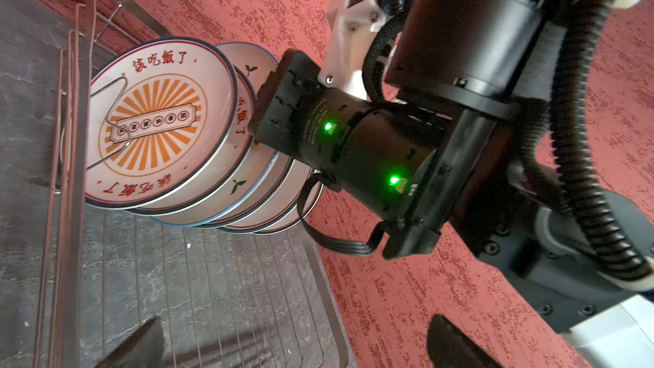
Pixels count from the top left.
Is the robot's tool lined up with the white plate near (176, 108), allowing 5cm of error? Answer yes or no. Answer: No.
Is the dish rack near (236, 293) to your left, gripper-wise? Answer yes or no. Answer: Yes.
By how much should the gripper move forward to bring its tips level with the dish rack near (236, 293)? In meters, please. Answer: About 0.213m.
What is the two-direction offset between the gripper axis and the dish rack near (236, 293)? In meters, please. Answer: Left: 0.085m and down: 0.226m.
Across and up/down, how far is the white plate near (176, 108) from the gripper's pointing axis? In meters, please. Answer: Left: 0.117m and up: 0.027m.
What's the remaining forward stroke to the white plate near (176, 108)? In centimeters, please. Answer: About 20.1cm.
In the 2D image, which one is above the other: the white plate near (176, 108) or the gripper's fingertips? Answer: The white plate near (176, 108).
